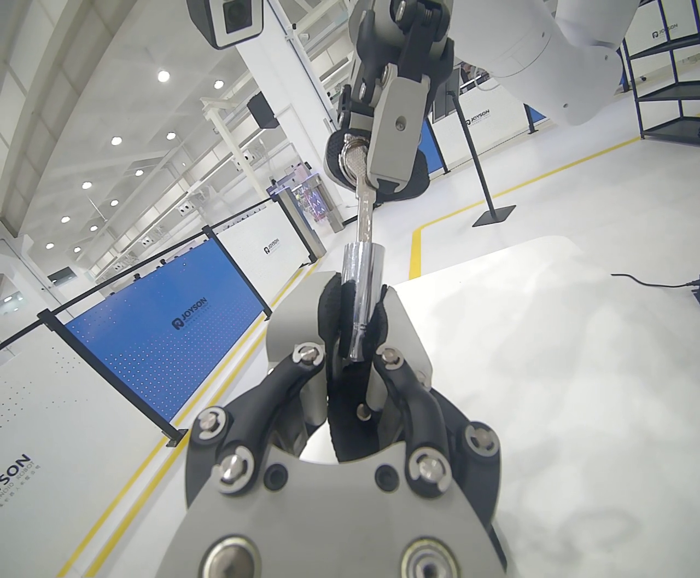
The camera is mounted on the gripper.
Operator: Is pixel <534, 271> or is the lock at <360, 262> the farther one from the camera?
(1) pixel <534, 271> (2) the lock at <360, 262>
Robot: 1
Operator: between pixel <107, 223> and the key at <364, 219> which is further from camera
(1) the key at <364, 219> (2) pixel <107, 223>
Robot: 2
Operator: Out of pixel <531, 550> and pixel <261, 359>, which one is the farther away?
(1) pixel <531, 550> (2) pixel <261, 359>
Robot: 2
